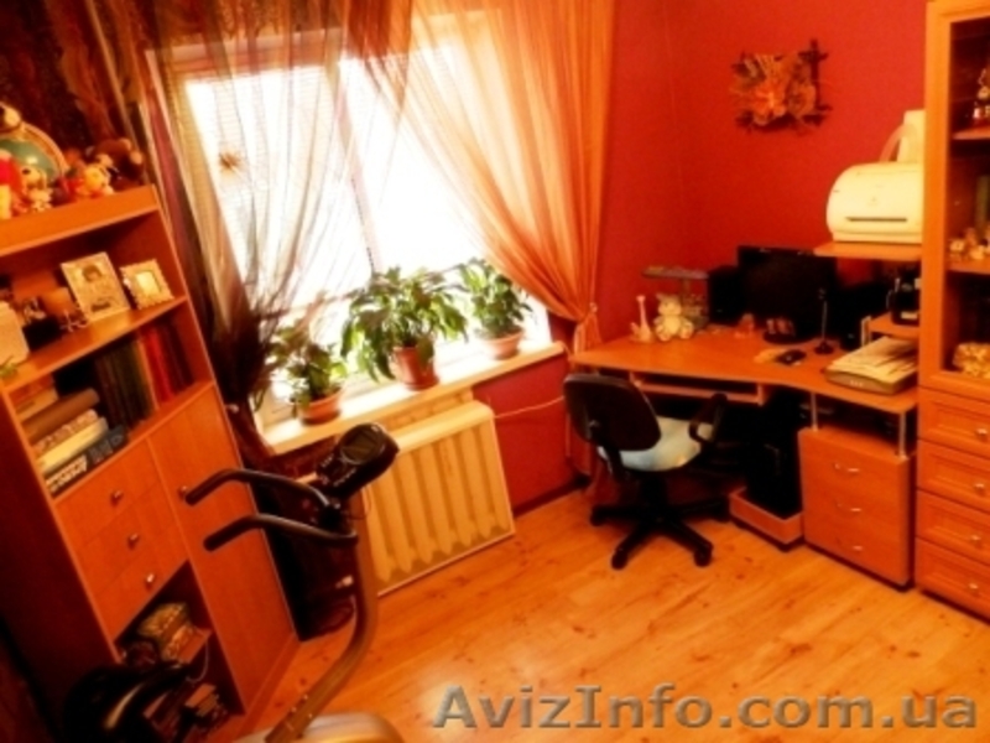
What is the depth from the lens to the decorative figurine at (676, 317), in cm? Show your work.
Opposite edges: (667, 293), (667, 341)
Actual span parallel to the image plane ≈ 23.3 cm
Span in pixels = 341 - 293 = 48 px
Focal length ≈ 710 px
Depth = focal length · actual span / span in pixels = 710 · 23.3 / 48 = 344.6 cm
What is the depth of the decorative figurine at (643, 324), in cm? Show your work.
Opposite edges: (637, 295), (647, 342)
Actual span parallel to the image plane ≈ 24.0 cm
Span in pixels = √((647 - 637)² + (342 - 295)²) = 48 px
Depth = focal length · actual span / span in pixels = 710 · 24.0 / 48 = 355.0 cm
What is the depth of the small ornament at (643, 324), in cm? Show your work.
Opposite edges: (638, 294), (647, 342)
Actual span parallel to the image plane ≈ 24.3 cm
Span in pixels = √((647 - 638)² + (342 - 294)²) = 49 px
Depth = focal length · actual span / span in pixels = 710 · 24.3 / 49 = 352.1 cm
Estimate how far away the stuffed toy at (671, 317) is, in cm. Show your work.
Opposite edges: (668, 293), (668, 341)
Actual span parallel to the image plane ≈ 23.2 cm
Span in pixels = 341 - 293 = 48 px
Depth = focal length · actual span / span in pixels = 710 · 23.2 / 48 = 343.2 cm
